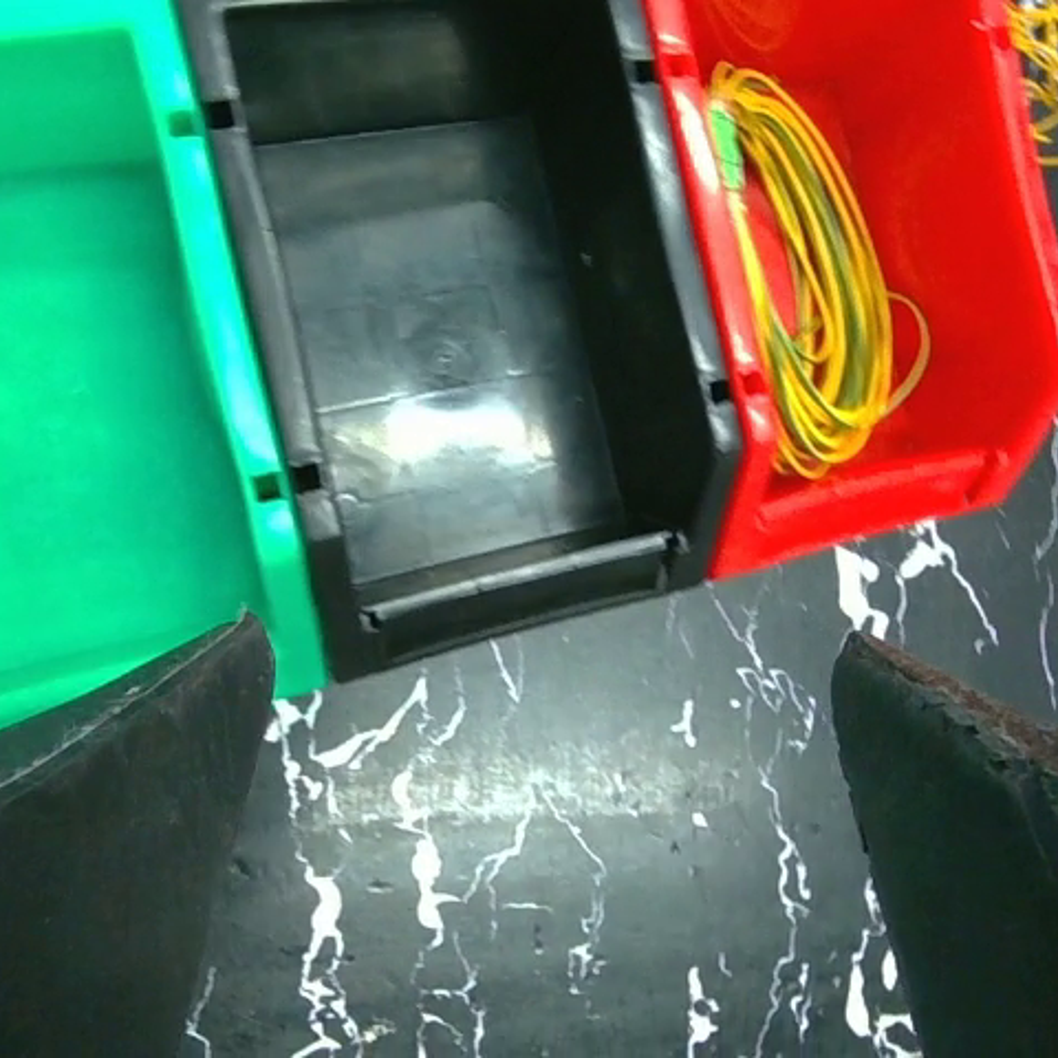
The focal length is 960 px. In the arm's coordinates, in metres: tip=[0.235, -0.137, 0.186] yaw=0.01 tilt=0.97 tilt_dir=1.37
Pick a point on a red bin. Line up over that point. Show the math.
Red bin: at (895, 67)
Spot straight below the gripper: (419, 627)
Offset right in the picture ≈ 0.159 m
Offset up in the picture ≈ 0.189 m
Picture right, in the arm's axes = (cos(yaw), sin(yaw)) = (cos(0.01), sin(0.01)) = (1.000, 0.010)
Picture up, in the arm's axes = (-sin(yaw), cos(yaw)) = (-0.010, 1.000)
Move = offset right × picture right + offset up × picture up = 0.159 × (1.000, 0.010) + 0.189 × (-0.010, 1.000) = (0.157, 0.191) m
Target = tip + move = (0.235, -0.137) + (0.157, 0.191) = (0.392, 0.054) m
Distance to move = √(0.157² + 0.191²) = 0.247 m
Lined up already (within 0.02 m)? 0.247 ≥ 0.02, so no
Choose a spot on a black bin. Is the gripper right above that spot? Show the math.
Black bin: at (441, 133)
Spot straight below the gripper: (419, 627)
Offset right in the picture ≈ 0.010 m
Offset up in the picture ≈ 0.163 m
Picture right, in the arm's axes = (cos(yaw), sin(yaw)) = (cos(0.01), sin(0.01)) = (1.000, 0.010)
Picture up, in the arm's axes = (-sin(yaw), cos(yaw)) = (-0.010, 1.000)
Move = offset right × picture right + offset up × picture up = 0.010 × (1.000, 0.010) + 0.163 × (-0.010, 1.000) = (0.008, 0.163) m
Target = tip + move = (0.235, -0.137) + (0.008, 0.163) = (0.243, 0.026) m
Distance to move = √(0.008² + 0.163²) = 0.163 m
Lined up (within 0.02 m)? 0.163 ≥ 0.02, so no
